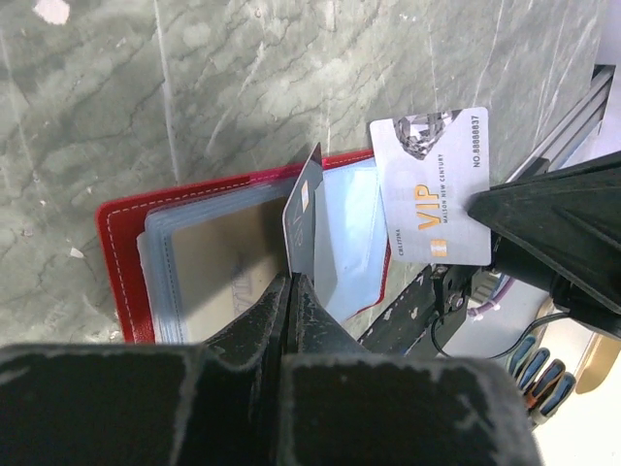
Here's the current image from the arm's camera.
To avoid the card holder at pixel (114, 233), the gripper should sidestep right.
Since the silver card at pixel (434, 184) won't move, the card holder at pixel (114, 233) must go to the right in the image to meet it.
the card holder at pixel (114, 233) is the destination; in depth from the camera, the silver card at pixel (434, 184) goes closer
